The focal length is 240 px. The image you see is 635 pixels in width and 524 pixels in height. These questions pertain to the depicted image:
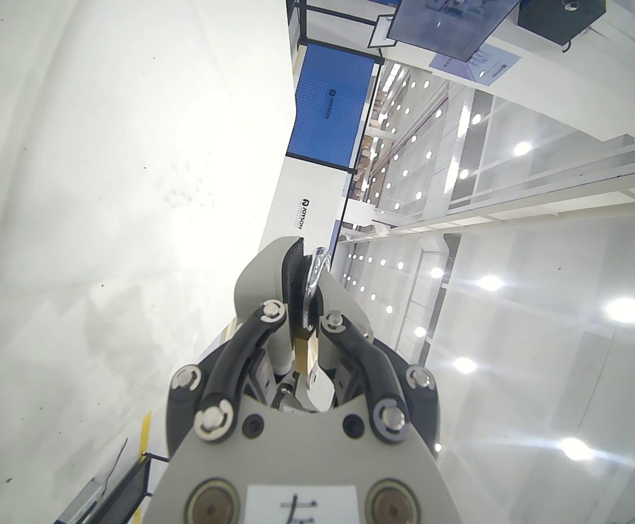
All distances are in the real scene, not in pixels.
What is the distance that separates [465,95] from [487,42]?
6.023 m

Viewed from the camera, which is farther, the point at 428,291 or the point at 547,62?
the point at 428,291

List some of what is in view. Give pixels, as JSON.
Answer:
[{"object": "brass padlock", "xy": [305, 355]}]

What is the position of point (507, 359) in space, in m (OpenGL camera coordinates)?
(5.385, -2.646, -6.135)

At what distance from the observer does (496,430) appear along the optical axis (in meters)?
6.036

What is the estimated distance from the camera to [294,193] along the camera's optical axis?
307.1 cm

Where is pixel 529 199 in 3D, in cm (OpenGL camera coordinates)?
(529.8, 149.6, -540.7)

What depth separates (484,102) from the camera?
21.697 feet

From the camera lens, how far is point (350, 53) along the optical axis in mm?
2953

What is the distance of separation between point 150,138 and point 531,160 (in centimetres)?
806.2

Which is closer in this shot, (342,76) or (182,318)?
(182,318)

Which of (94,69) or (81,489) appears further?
(81,489)

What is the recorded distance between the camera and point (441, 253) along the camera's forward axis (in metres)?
8.315

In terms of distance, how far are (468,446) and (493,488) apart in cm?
113.0

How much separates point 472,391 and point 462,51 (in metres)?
8.286

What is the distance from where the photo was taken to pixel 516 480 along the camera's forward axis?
17.543 ft

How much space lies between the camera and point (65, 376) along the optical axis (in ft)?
0.486

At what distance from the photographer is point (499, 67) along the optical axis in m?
2.527
